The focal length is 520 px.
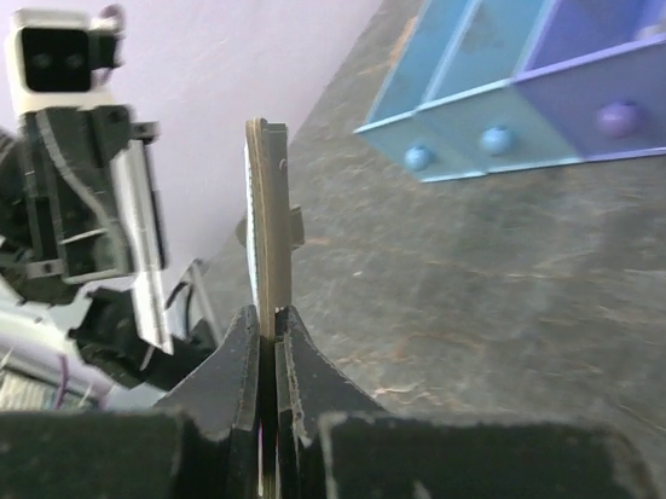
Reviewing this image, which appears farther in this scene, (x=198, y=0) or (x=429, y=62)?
(x=198, y=0)

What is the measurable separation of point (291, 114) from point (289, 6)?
158mm

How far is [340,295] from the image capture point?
459 mm

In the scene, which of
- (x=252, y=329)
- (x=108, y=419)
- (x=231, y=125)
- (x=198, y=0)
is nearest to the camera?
(x=108, y=419)

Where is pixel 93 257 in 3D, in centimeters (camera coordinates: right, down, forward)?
(-13.2, 0.5, 27.5)

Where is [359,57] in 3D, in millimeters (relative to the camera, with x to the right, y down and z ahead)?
(34, -266, 735)

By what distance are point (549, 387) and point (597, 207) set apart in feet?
0.343

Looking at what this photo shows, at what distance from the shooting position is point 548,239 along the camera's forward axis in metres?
0.317

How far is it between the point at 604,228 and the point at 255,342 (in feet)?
0.797

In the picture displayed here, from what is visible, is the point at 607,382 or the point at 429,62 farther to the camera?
the point at 429,62

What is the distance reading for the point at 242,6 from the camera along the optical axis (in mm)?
765

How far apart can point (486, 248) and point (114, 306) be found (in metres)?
0.367

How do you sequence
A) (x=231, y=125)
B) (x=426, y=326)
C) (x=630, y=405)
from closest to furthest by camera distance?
(x=630, y=405)
(x=426, y=326)
(x=231, y=125)

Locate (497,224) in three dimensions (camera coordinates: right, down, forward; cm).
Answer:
(10.6, -1.6, 35.5)

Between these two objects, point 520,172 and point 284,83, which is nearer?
point 520,172

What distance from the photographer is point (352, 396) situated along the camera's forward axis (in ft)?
0.277

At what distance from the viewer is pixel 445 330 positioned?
342 mm

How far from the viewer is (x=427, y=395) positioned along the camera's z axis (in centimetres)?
32.5

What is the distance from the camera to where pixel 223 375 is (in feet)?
0.298

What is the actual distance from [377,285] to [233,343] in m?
0.319

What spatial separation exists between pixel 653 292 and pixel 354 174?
1.129 feet

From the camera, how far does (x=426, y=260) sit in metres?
0.394

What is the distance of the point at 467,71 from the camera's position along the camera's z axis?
367mm
